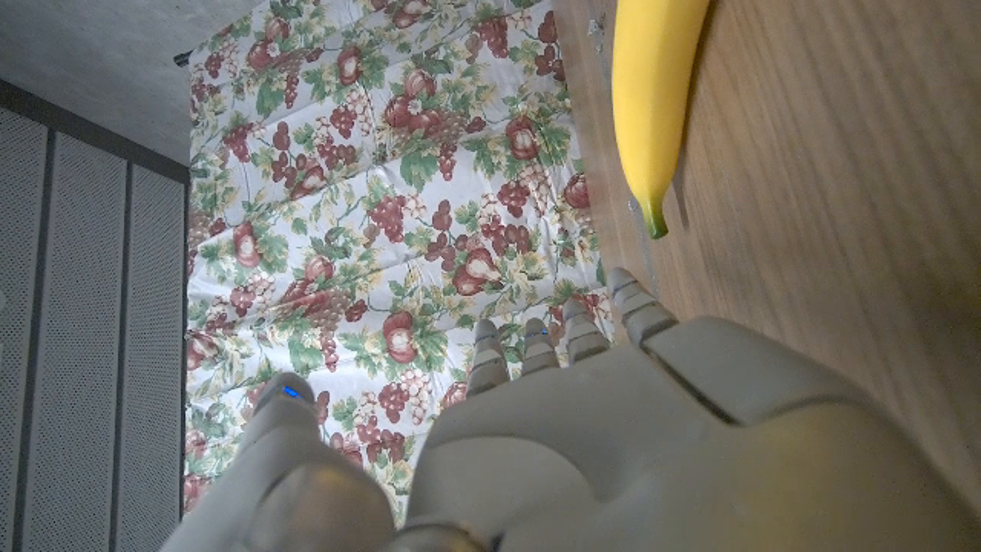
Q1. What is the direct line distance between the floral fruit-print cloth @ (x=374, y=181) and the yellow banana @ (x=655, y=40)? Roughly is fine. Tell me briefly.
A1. About 62cm, straight-line.

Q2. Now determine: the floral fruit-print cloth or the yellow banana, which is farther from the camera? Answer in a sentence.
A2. I'd go with the floral fruit-print cloth.

